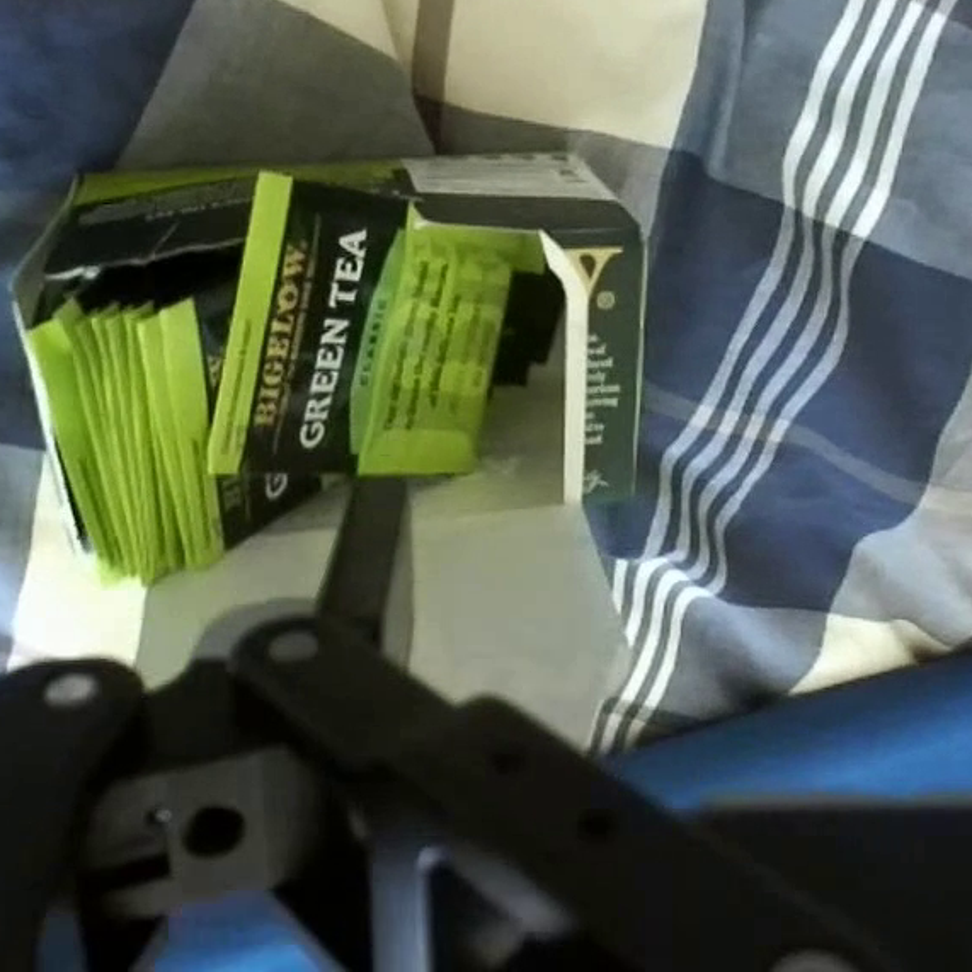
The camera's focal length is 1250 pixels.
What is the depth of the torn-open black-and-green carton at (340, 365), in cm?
27.3
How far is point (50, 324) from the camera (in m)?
0.246
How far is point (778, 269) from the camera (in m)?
0.402
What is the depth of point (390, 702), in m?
0.105
